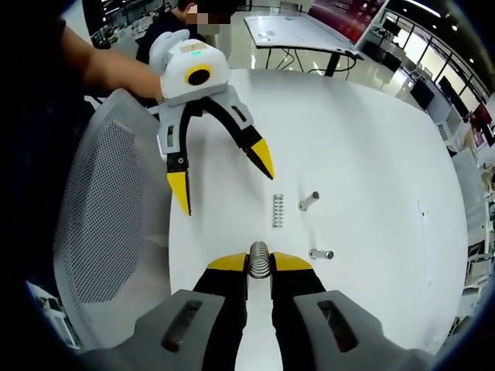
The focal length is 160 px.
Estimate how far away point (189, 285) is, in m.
0.200
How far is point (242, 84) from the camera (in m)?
0.381
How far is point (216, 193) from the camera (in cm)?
26.1
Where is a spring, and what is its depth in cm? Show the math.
Pixel: (277, 219)
Endpoints: (278, 194), (278, 227)
Size in pixels = 227 − 194 = 33 px
True size ≈ 5.2 cm
Depth = focal length × true size / size in pixels = 160 × 5.2 / 33 = 25.2 cm
